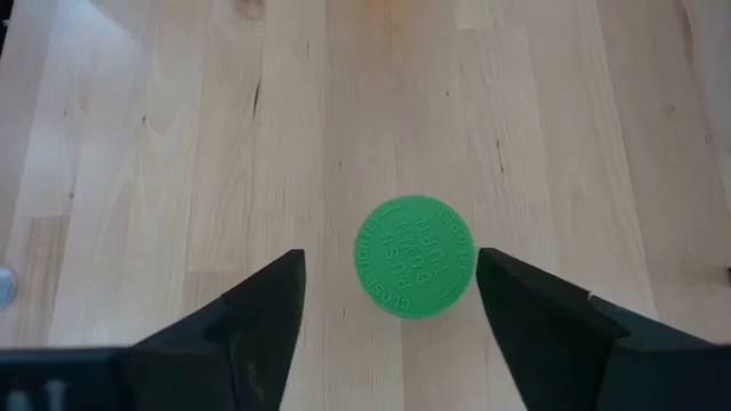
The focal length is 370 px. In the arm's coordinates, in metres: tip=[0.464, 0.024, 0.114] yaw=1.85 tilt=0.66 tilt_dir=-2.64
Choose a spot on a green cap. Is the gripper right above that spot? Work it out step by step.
Green cap: pixel (414, 256)
Spot straight below the gripper: (403, 271)
Gap right in the picture: about 0.005 m
Gap up in the picture: about 0.005 m
Picture right, in the arm's axes = (cos(yaw), sin(yaw)) = (cos(1.85), sin(1.85)) = (-0.276, 0.961)
Picture up, in the arm's axes = (-sin(yaw), cos(yaw)) = (-0.961, -0.276)
Move = gap right * picture right + gap up * picture up = 0.005 * (-0.276, 0.961) + 0.005 * (-0.961, -0.276) = (-0.006, 0.003) m
Goal = tip + move = (0.464, 0.024) + (-0.006, 0.003) = (0.458, 0.027) m
Length of the move = sqrt((-0.006)^2 + 0.003^2) = 0.007 m
Lined up (within 0.02 m)? 0.007 < 0.02, so yes
